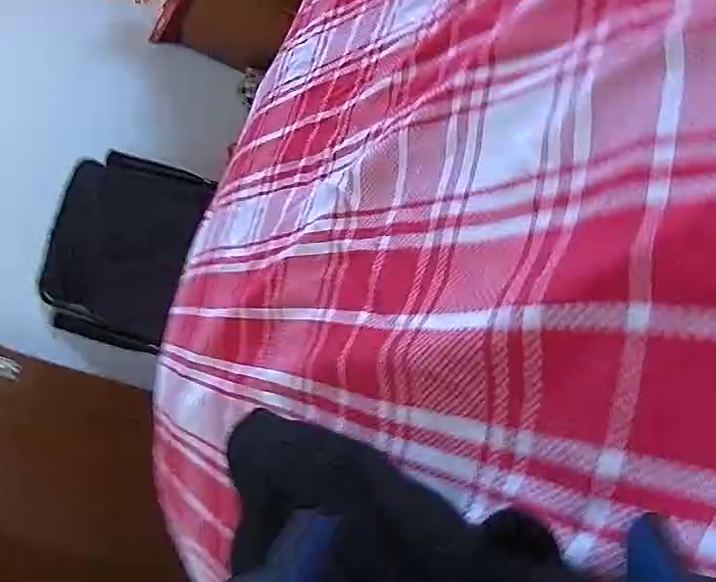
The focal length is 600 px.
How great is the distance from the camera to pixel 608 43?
198 mm

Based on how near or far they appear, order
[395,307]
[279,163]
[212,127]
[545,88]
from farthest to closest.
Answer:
[212,127]
[279,163]
[395,307]
[545,88]

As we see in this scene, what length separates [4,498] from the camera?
65.83 inches

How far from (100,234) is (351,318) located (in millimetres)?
1779

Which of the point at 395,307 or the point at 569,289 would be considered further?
the point at 395,307

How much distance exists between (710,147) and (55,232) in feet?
6.648

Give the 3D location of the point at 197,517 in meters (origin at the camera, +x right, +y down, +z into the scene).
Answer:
(-0.141, 0.184, 0.469)

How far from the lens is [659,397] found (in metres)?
0.136

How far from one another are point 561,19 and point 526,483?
19.1 centimetres

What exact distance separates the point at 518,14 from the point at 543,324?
0.555ft

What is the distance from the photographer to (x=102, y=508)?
5.932 feet

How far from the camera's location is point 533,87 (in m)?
0.232

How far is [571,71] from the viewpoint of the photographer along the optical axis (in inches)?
8.38

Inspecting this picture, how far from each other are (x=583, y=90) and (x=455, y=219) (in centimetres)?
7.7

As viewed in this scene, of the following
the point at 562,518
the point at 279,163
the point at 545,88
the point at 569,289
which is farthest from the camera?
the point at 279,163

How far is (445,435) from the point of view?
0.210 metres

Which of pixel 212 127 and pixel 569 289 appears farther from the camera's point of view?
pixel 212 127

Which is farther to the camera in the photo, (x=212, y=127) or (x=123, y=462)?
(x=212, y=127)

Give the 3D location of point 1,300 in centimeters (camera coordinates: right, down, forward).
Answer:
(-121.9, -0.6, 178.4)

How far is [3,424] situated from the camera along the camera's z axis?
66.44 inches

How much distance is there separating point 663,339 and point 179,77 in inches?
85.76

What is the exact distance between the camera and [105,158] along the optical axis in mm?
1938

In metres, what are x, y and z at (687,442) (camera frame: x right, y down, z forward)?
(0.078, 0.036, 0.126)
